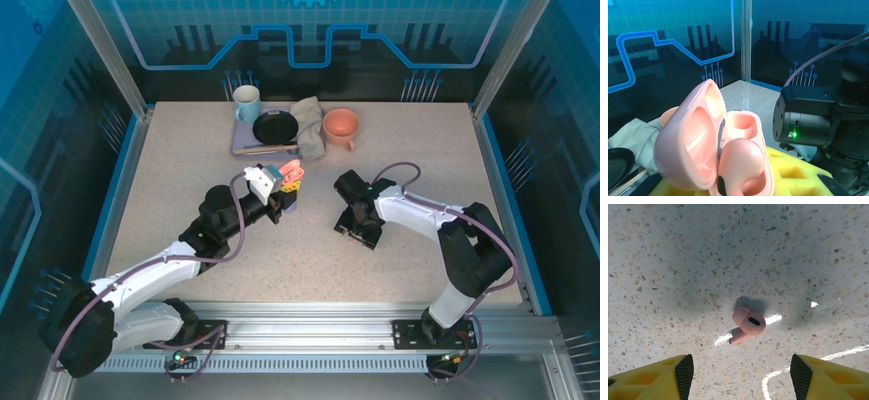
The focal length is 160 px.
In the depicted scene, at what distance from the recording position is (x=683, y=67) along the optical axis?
61.9 centimetres

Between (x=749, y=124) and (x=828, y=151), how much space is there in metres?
0.167

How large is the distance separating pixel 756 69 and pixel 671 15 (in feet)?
1.597

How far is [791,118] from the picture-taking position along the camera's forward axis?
0.173 metres

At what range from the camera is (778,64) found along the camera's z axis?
77.0 cm

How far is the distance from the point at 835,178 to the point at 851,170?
0.86 inches

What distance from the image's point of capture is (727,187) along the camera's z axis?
0.181ft

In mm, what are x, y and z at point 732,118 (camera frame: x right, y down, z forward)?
(-3, 12, 90)

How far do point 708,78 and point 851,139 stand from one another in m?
0.629

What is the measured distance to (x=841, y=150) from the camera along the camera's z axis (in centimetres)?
18.9

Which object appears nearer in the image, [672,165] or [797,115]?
[672,165]

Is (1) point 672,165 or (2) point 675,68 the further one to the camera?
(2) point 675,68

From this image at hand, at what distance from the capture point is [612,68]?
44.6 centimetres

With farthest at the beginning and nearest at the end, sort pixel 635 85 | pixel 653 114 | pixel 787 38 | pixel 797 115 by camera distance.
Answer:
pixel 787 38 → pixel 653 114 → pixel 635 85 → pixel 797 115

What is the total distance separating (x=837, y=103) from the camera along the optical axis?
162mm

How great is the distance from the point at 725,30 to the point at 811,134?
66.5 cm

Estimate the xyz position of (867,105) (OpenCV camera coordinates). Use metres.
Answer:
(0.131, 0.008, 0.160)

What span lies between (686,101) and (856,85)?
185 mm

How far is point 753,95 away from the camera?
722 mm

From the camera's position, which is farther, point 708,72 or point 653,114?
point 708,72

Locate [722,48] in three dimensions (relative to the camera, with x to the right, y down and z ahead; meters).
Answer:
(-0.075, -0.228, 0.741)

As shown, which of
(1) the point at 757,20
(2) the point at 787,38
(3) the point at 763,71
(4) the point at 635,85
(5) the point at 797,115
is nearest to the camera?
(5) the point at 797,115

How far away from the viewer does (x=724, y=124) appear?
0.269 feet
